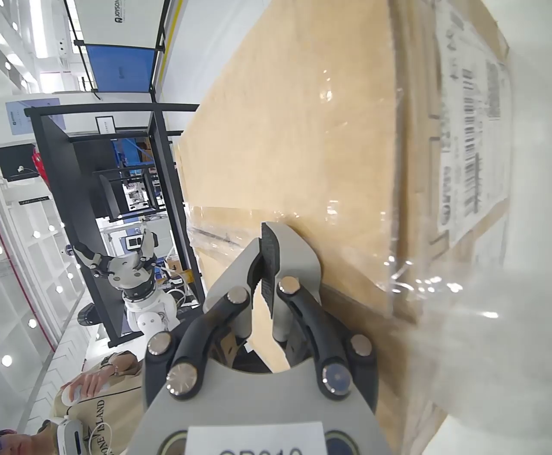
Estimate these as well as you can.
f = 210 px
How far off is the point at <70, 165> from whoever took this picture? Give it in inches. From the viewpoint of this photo, the point at <70, 165> is 26.5 in away.
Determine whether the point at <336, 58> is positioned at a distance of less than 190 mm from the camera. yep
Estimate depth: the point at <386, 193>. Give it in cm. The point at <386, 193> has a depth from the camera of 7.4 cm.
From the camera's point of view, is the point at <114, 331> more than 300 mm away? yep
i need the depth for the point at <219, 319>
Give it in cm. Relative to the camera, the point at <219, 319> sits at a depth of 7.5 cm.
